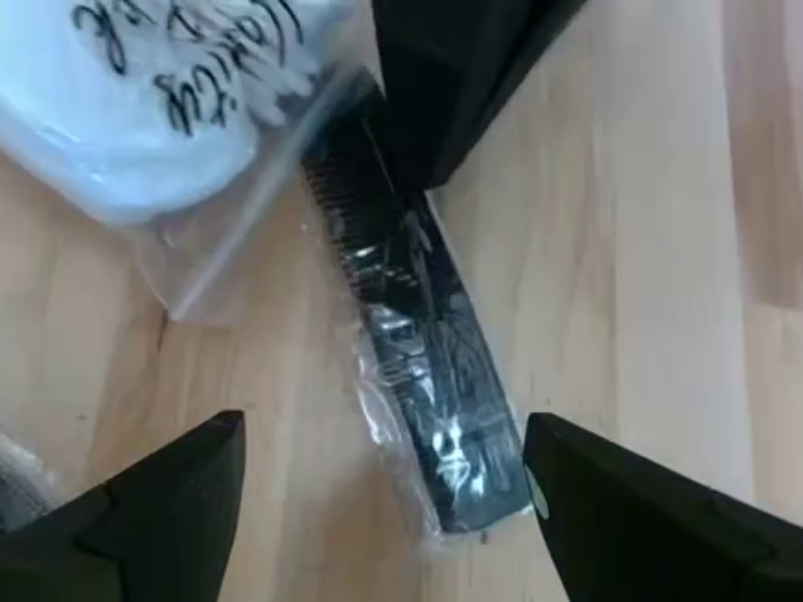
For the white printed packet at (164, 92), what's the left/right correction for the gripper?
left 4.6 centimeters
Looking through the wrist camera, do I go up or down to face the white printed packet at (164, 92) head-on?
up
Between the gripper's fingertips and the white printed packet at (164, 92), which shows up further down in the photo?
the gripper's fingertips
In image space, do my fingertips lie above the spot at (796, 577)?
yes
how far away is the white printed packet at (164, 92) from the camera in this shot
~12.8 centimeters
